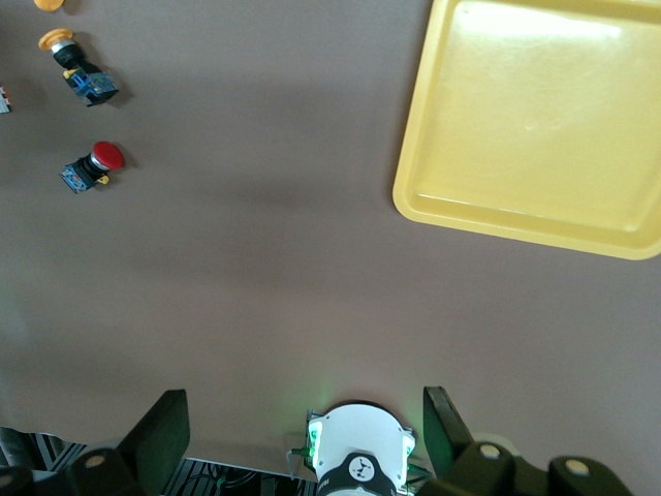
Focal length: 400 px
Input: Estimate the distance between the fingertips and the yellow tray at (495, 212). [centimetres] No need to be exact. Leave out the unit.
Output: 40
